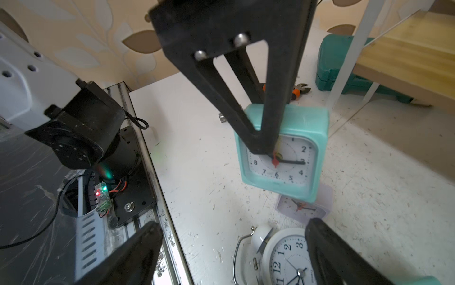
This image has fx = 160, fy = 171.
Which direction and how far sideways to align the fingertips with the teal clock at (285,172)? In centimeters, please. 4.2 right
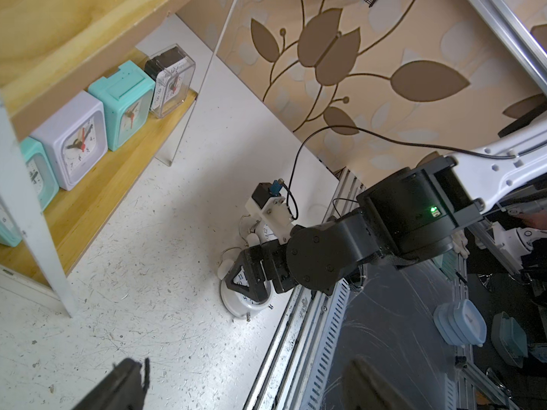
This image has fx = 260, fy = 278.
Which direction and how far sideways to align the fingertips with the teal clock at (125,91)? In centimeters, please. 10.9 left
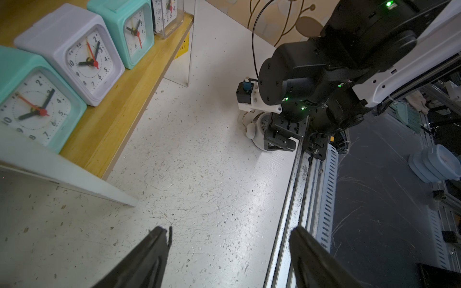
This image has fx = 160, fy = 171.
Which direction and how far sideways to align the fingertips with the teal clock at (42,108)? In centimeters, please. 15.1 left
